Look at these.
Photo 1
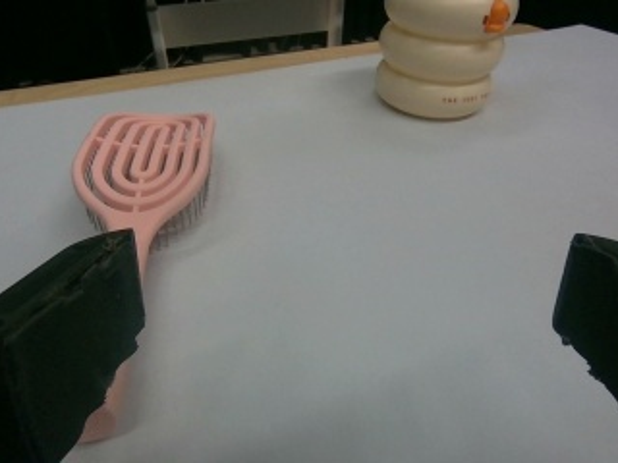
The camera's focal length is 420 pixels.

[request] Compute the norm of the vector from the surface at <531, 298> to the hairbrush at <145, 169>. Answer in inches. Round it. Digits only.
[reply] 9
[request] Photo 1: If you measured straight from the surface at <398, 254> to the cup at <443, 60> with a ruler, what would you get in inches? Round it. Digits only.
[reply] 7
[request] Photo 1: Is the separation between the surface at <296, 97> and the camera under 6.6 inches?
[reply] no
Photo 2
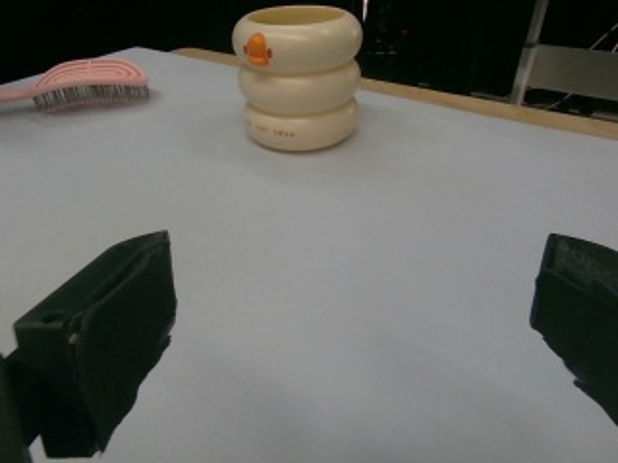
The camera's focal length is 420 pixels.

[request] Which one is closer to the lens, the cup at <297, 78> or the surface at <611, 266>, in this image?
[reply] surface at <611, 266>
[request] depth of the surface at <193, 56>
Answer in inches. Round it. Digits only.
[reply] 27
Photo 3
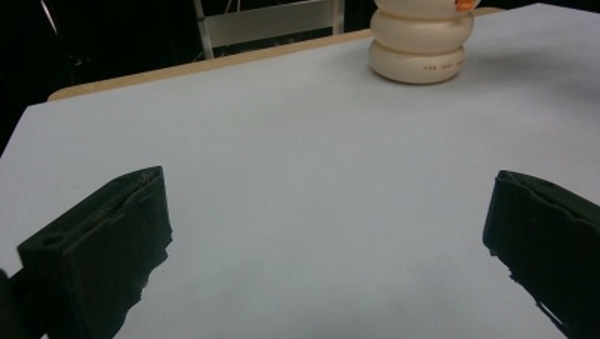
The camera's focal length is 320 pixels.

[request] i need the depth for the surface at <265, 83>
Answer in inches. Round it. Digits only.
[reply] 14
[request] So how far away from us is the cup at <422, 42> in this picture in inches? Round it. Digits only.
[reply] 12
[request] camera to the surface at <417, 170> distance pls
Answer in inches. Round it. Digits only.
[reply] 9
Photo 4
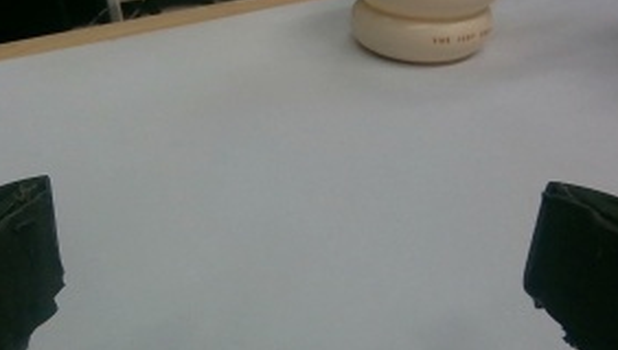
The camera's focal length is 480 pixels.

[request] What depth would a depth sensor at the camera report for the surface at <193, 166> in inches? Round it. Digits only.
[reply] 10
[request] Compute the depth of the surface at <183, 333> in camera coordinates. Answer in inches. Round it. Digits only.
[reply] 7
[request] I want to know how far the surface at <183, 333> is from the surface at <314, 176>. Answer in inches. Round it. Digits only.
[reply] 4
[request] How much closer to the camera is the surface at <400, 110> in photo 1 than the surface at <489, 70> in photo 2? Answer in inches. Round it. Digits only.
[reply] 49
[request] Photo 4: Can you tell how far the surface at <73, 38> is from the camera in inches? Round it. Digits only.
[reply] 17
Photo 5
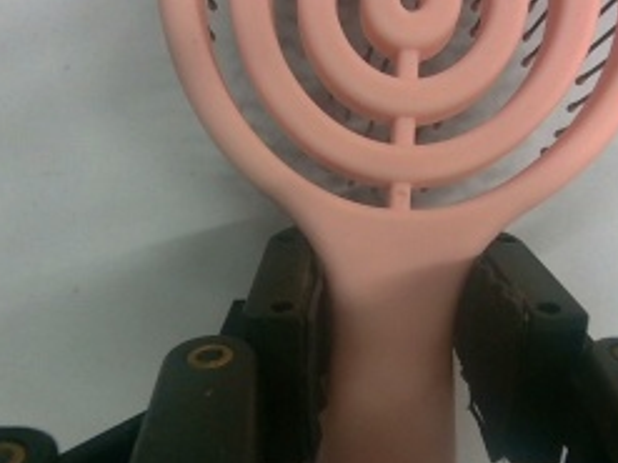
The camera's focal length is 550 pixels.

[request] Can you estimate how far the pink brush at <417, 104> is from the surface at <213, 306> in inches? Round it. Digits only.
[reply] 2
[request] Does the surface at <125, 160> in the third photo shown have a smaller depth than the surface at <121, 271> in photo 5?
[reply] no
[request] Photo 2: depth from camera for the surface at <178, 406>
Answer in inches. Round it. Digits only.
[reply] 7
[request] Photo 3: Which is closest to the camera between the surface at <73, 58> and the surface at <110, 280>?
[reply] surface at <110, 280>
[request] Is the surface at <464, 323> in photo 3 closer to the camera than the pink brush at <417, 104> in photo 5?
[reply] no
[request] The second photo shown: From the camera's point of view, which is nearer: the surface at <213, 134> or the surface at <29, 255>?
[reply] surface at <29, 255>
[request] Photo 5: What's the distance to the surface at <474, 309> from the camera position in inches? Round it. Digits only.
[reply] 3
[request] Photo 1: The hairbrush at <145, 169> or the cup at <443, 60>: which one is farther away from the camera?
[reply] cup
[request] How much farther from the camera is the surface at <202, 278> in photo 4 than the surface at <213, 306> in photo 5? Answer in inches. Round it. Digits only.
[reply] 3
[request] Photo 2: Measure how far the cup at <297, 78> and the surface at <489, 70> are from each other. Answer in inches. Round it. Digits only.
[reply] 62
